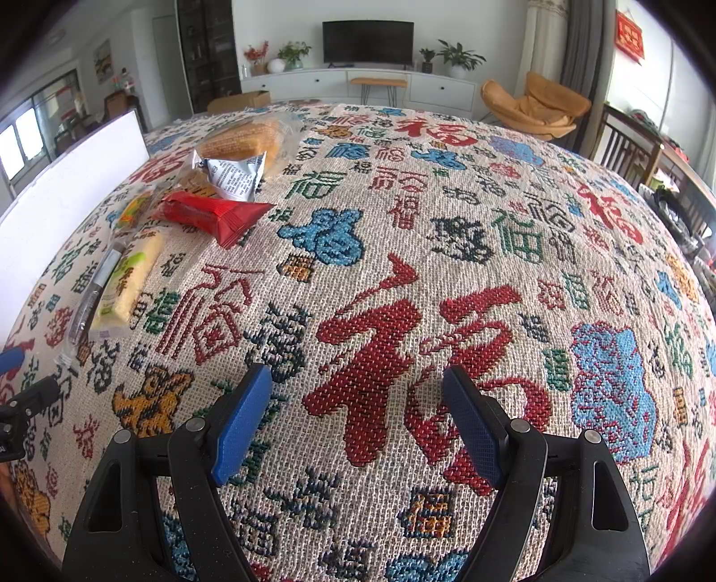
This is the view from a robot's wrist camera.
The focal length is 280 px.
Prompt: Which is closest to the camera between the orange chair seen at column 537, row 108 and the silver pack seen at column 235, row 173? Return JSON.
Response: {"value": "silver pack"}

